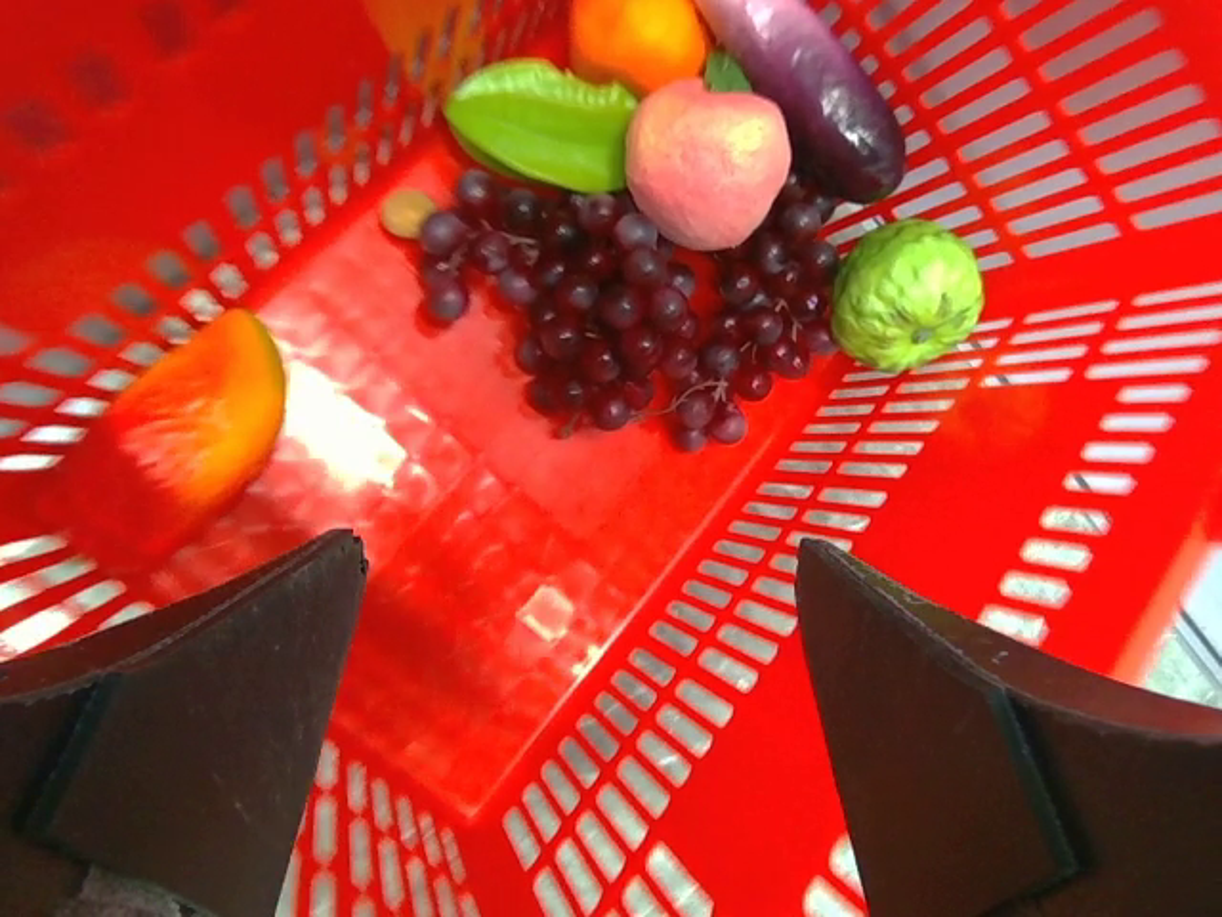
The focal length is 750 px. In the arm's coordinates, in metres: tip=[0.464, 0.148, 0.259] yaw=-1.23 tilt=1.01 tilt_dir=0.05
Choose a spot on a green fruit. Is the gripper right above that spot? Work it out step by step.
Green fruit: at (909, 291)
Spot straight below the gripper: (399, 524)
Gap right in the image ≈ 0.214 m
Gap up in the image ≈ 0.112 m
Image right, in the arm's axes = (cos(yaw), sin(yaw)) = (cos(-1.23), sin(-1.23)) = (0.334, -0.942)
Image up, in the arm's axes = (-sin(yaw), cos(yaw)) = (0.942, 0.334)
Move = gap right * image right + gap up * image up = 0.214 * (0.334, -0.942) + 0.112 * (0.942, 0.334) = (0.177, -0.164) m
New position = tip + move = (0.464, 0.148) + (0.177, -0.164) = (0.641, -0.016) m
Length of the move = sqrt(0.177^2 + (-0.164)^2) = 0.241 m
Lined up (within 0.02 m)? 0.241 >= 0.02, so no
